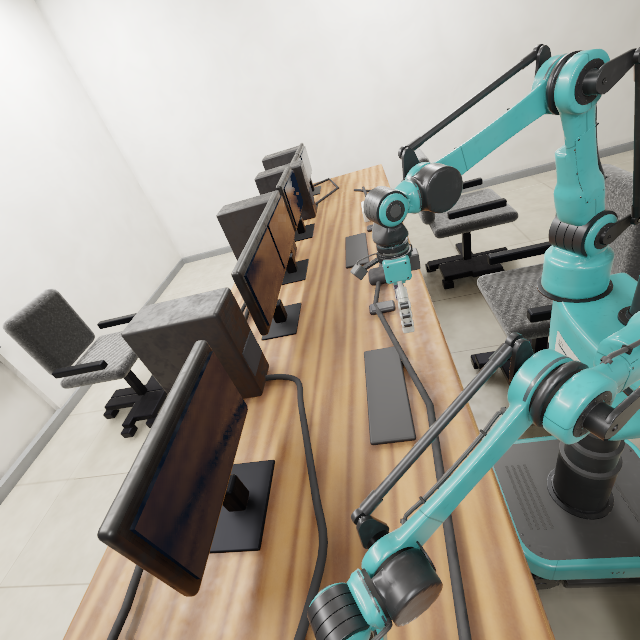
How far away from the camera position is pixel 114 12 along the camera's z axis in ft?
11.346

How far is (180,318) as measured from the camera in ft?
3.852

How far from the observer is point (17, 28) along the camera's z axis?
3195 mm

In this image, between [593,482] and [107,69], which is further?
[107,69]

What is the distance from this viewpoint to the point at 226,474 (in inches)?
36.83

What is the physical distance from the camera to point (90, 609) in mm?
924

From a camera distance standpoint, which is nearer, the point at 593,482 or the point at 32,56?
the point at 593,482

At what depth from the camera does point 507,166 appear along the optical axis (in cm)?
411.4

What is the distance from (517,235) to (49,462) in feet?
13.894

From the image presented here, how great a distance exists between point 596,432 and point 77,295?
12.727 ft

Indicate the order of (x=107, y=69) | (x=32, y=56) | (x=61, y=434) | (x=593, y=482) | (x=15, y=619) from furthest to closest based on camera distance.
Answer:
(x=107, y=69)
(x=32, y=56)
(x=61, y=434)
(x=15, y=619)
(x=593, y=482)

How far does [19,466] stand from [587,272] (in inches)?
136.25

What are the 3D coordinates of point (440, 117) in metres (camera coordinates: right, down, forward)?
(1.333, -2.239, 3.851)

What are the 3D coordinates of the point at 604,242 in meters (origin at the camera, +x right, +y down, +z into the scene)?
(0.668, -0.182, 0.818)

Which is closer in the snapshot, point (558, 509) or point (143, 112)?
point (558, 509)

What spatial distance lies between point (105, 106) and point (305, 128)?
2284 mm

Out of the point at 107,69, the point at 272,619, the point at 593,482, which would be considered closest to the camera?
the point at 272,619

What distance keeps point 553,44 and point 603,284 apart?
3983 millimetres

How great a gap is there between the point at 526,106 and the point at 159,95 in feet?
14.421

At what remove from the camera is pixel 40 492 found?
233.2cm

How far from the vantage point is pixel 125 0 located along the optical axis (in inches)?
133.84

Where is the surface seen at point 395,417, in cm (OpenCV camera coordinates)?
(24.0, 31.0, 110.6)

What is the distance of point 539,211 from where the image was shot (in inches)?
134.09
